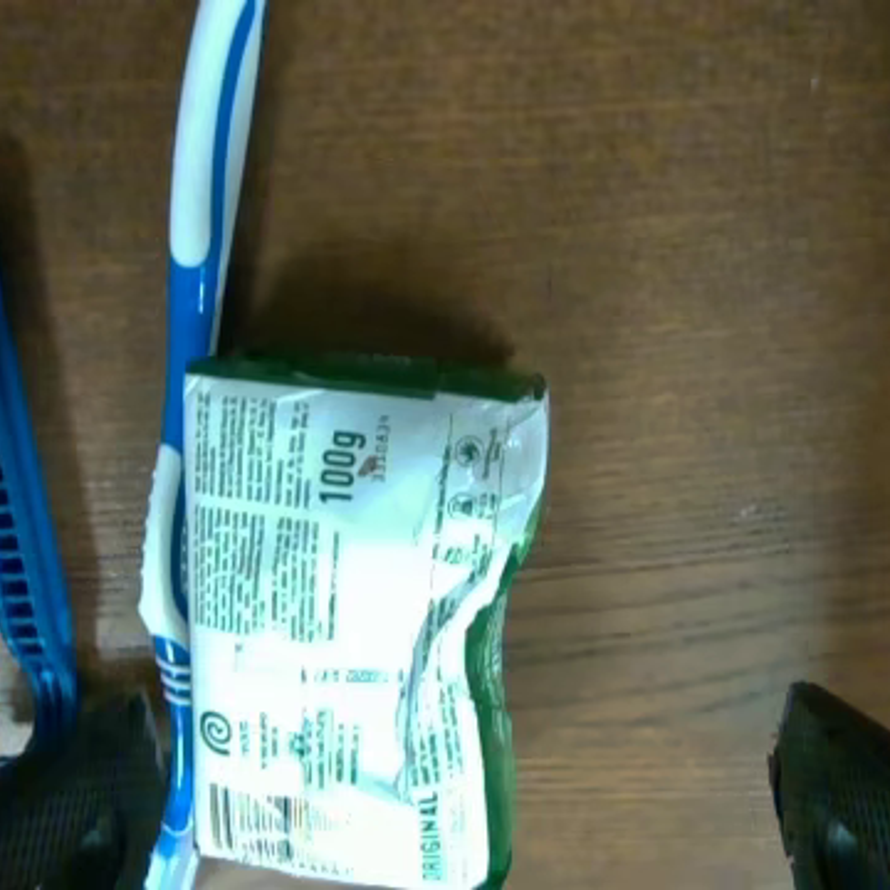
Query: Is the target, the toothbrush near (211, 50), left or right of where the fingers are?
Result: left
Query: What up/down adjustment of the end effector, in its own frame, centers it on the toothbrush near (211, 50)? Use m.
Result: up by 0.073 metres
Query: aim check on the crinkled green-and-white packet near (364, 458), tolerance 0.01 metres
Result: no
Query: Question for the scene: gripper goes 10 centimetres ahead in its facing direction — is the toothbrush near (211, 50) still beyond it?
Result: no
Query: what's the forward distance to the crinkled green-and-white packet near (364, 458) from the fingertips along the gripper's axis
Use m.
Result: 0.034 metres
